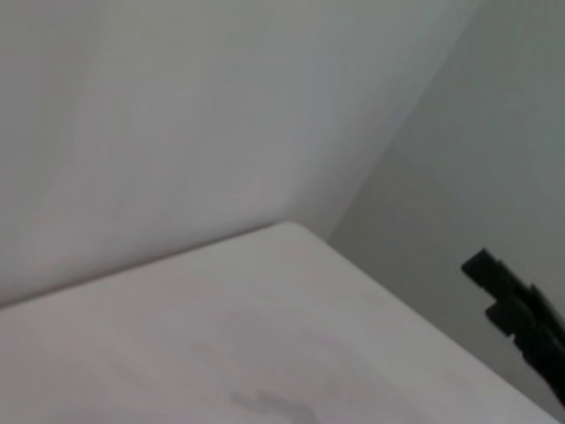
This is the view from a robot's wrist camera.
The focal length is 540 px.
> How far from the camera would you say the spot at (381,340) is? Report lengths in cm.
about 66.0 centimeters
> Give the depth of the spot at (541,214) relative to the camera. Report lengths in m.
about 0.896 meters
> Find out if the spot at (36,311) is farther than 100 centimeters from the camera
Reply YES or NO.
NO
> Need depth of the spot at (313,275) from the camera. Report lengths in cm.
about 71.7 centimeters
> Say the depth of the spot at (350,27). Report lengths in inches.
about 23.7 inches
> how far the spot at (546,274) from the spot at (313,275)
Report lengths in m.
about 0.442 meters
